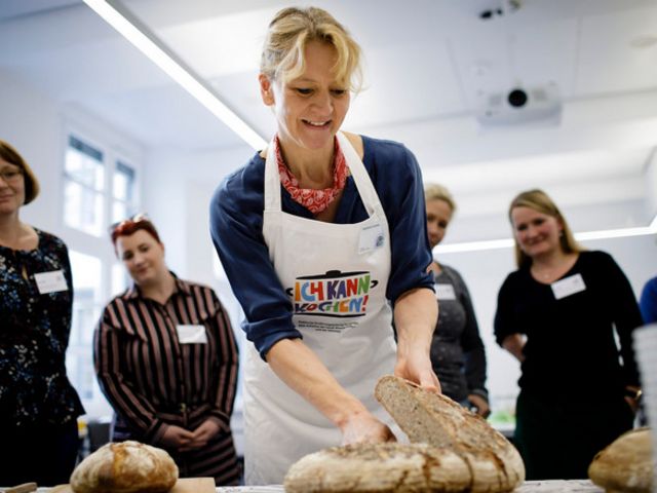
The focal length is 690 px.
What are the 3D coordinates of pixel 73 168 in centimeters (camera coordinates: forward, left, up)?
(725, 268, 81)

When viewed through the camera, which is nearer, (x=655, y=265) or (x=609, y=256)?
(x=609, y=256)

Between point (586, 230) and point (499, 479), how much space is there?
1039cm

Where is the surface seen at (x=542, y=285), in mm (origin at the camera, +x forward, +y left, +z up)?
(3145, -974, -175)

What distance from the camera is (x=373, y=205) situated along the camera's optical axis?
1696mm

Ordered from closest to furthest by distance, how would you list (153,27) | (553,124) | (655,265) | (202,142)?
(153,27), (553,124), (202,142), (655,265)

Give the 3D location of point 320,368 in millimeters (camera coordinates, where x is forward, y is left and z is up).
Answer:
(1454, 16, -256)

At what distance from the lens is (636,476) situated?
3.45ft

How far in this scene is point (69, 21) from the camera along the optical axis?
521 cm

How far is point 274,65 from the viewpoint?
1.59 m

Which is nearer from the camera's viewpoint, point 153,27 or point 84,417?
point 153,27

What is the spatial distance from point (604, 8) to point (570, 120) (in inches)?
102

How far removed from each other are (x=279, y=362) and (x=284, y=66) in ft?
2.12

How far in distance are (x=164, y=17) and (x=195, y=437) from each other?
3.13 m

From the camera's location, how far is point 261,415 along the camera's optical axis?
1812mm

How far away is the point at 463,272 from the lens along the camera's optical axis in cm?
1210

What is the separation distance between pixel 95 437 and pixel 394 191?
3.36 meters

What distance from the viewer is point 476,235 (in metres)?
11.4

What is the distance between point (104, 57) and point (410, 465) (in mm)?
5296

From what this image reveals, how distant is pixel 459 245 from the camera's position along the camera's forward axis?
10664mm

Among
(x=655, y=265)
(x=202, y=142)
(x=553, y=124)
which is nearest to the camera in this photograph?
(x=553, y=124)

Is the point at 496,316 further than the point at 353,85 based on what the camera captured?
Yes

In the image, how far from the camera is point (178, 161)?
857 cm
